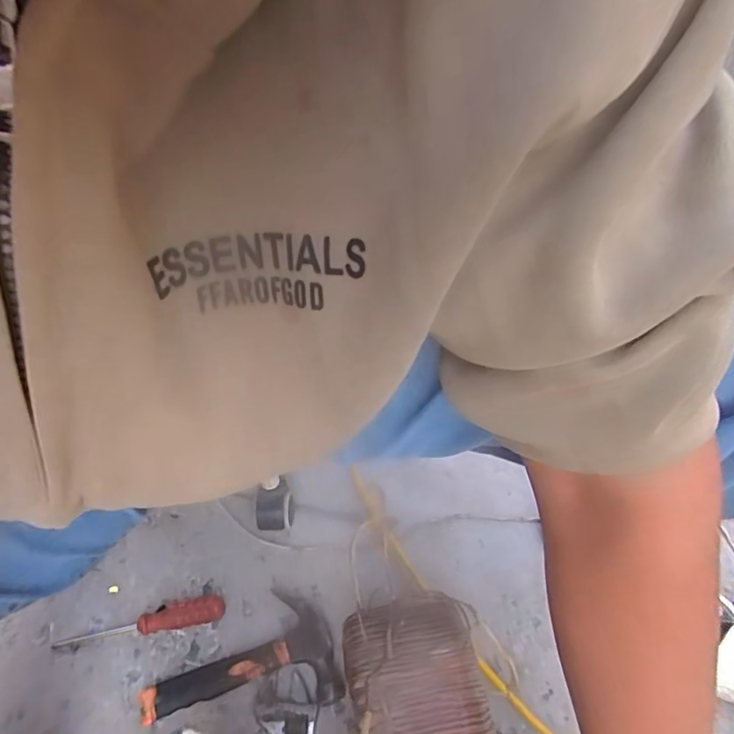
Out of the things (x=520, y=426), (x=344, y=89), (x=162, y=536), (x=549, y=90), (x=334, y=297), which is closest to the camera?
(x=549, y=90)

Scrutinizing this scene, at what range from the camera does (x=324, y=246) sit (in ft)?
0.629

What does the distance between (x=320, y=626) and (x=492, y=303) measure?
498mm

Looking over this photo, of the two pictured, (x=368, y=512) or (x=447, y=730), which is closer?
(x=447, y=730)

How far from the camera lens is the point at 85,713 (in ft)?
1.784

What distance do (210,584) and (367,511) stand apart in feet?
0.697

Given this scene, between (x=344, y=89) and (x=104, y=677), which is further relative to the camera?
(x=104, y=677)

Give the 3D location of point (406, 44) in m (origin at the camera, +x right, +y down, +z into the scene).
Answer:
(0.012, -0.094, 0.153)

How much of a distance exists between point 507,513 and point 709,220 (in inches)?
22.68

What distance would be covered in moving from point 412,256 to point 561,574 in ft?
0.619

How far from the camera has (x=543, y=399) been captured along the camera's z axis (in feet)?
0.684

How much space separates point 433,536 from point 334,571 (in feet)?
0.438

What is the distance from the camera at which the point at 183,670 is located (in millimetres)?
571

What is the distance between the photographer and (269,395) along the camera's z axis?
0.224 meters

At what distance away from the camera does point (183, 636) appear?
0.595m

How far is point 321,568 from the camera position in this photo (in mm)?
643

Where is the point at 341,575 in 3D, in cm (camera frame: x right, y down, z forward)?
(-3.1, 25.6, 64.0)

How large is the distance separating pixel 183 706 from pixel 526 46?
0.635 meters

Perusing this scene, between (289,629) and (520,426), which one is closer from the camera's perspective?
(520,426)

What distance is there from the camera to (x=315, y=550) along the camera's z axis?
25.84 inches

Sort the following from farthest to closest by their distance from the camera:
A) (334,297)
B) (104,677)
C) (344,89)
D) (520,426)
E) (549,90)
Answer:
1. (104,677)
2. (520,426)
3. (334,297)
4. (344,89)
5. (549,90)

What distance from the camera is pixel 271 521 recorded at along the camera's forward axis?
0.646m

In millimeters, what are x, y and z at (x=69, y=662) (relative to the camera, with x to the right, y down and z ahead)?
(-329, 327, 578)
